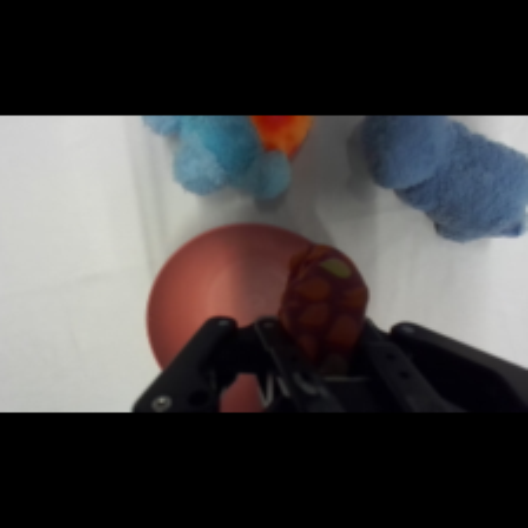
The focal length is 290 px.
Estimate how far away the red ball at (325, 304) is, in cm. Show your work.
Physical size ≈ 3.2 cm
Endpoints: (284, 294), (364, 314)
Size in the image = √((364 - 284)² + (314 - 294)²) = 82 px
Distance = focal length × physical size / size in the image = 290 × 3.2 / 82 = 11.3 cm
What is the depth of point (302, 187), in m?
0.272
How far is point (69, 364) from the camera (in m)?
0.324
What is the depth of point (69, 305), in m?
0.308
